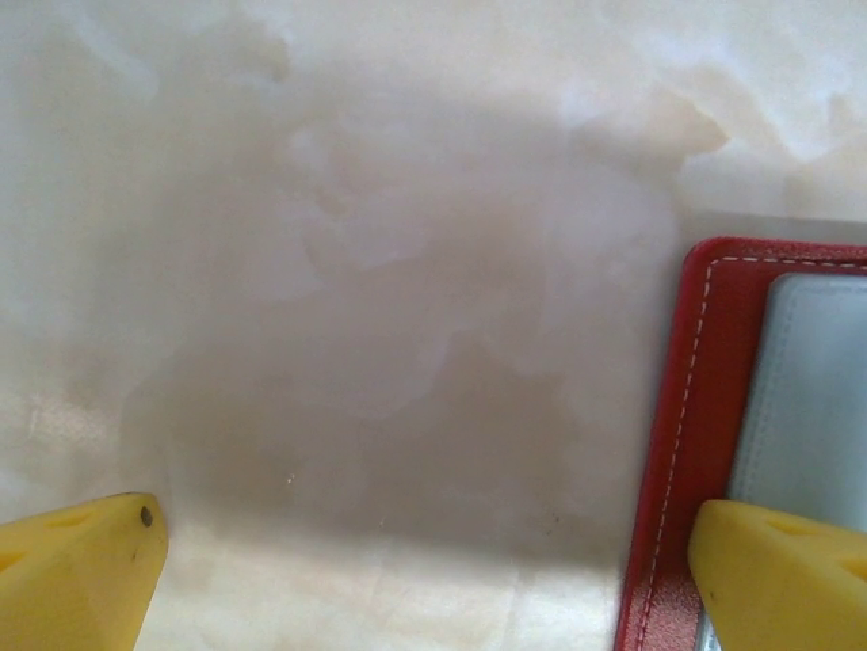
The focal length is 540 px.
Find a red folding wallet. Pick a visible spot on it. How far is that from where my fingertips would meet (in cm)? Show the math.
Where the fingertips would meet: pixel (429, 524), depth ≈ 9.4 cm
Red folding wallet: pixel (729, 271), depth ≈ 8.5 cm
Forward = object depth - fingertip depth = 8.5 - 9.4 = -0.9 cm
Right of the fingertips ≈ 4.8 cm
Down from the fingertips ≈ -4.4 cm
Straight-line distance = sqrt(forward^2 + right^2 + down^2) = sqrt((-0.9)^2 + 4.8^2 + (-4.4)^2) = 6.6 cm
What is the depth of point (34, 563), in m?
0.07
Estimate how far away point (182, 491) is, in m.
0.10
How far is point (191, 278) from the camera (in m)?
0.09
